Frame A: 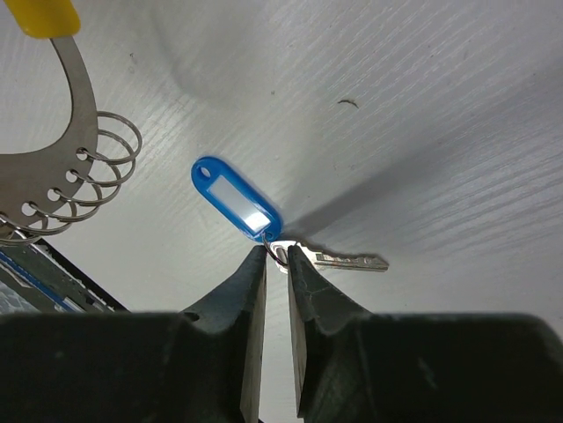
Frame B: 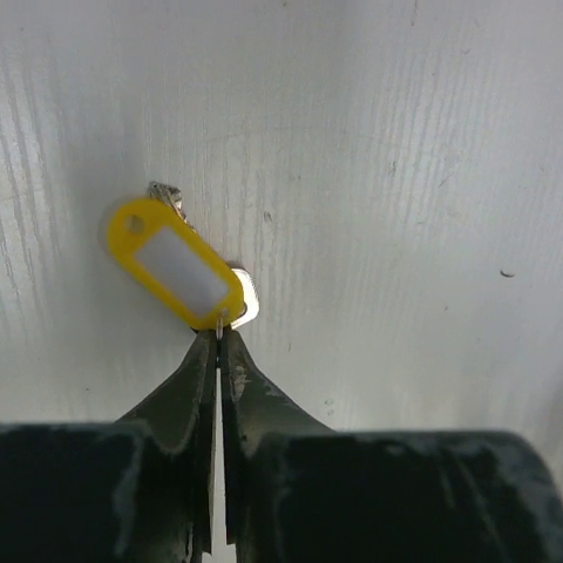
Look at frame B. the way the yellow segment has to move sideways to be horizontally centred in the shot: right.
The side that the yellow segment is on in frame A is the left.
